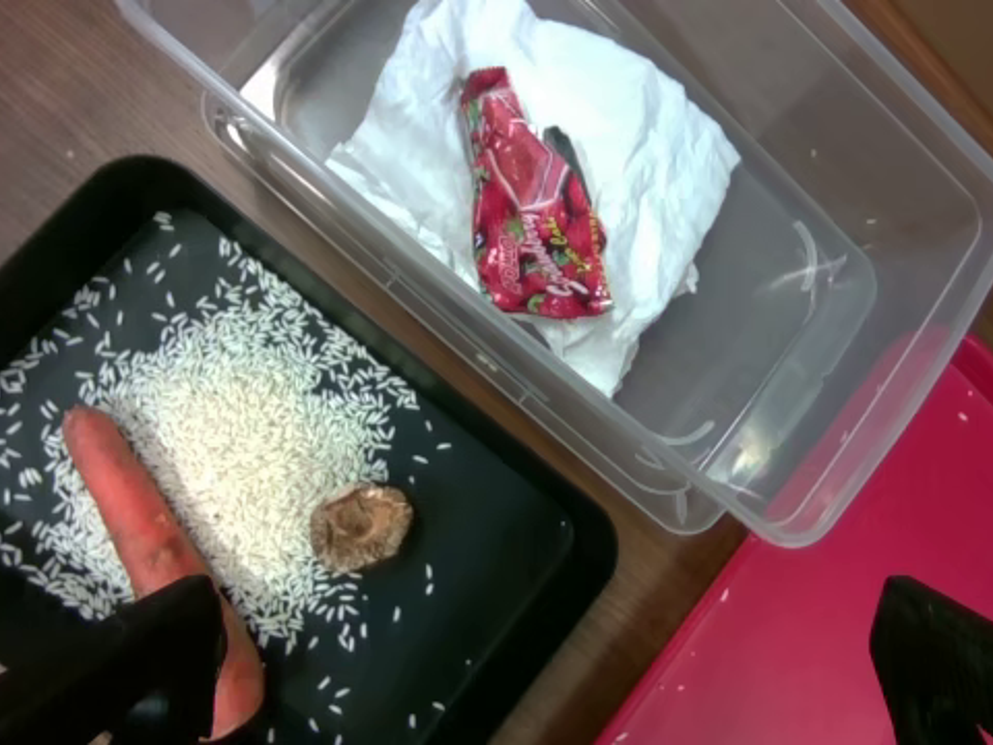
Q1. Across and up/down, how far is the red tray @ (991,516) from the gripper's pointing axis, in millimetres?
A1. Aligning the claw with the red tray @ (991,516) in the gripper's own frame takes 260 millimetres right and 178 millimetres down.

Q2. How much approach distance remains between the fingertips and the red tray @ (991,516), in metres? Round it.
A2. The gripper's remaining advance to be level with the red tray @ (991,516) is 0.25 metres.

